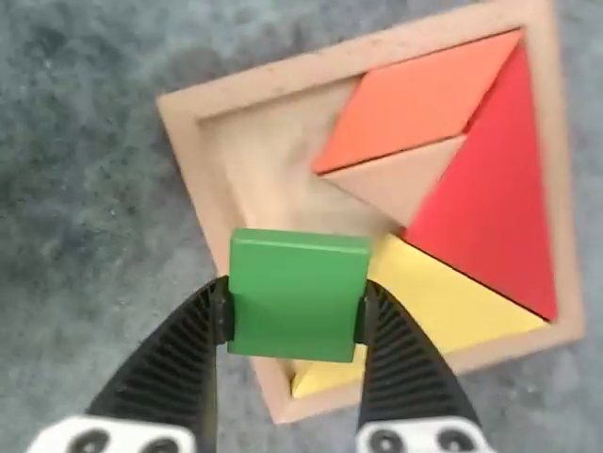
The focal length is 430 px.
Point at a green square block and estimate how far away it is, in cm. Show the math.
Pixel: (297, 293)
Endpoints: (229, 290), (361, 300)
Span in pixels = √((361 - 229)² + (300 - 290)²) = 132 px
Actual span ≈ 3.6 cm
Depth = focal length · actual span / span in pixels = 430 · 3.6 / 132 = 11.7 cm
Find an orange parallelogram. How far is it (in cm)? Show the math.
Pixel: (415, 99)
Endpoints: (407, 60), (429, 142)
Span in pixels = √((429 - 407)² + (142 - 60)²) = 85 px
Actual span ≈ 2.6 cm
Depth = focal length · actual span / span in pixels = 430 · 2.6 / 85 = 13.2 cm
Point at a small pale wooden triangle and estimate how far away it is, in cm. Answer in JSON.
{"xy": [396, 179], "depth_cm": 13.9}
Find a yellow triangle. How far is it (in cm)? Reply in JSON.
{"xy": [434, 301], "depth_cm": 15.4}
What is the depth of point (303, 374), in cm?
16.3
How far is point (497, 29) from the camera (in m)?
0.129
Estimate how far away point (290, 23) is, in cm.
13.2
